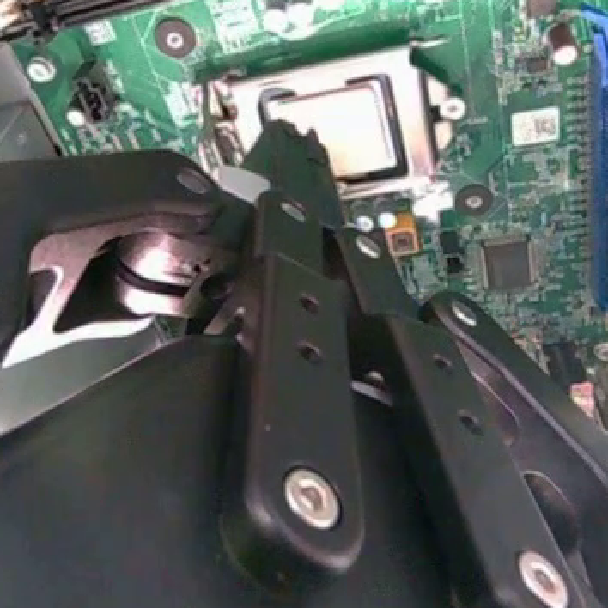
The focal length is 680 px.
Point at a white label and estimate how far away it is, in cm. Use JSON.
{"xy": [533, 126], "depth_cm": 19.9}
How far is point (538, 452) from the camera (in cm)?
9.9
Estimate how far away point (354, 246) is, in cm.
12.5
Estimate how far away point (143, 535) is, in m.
0.06
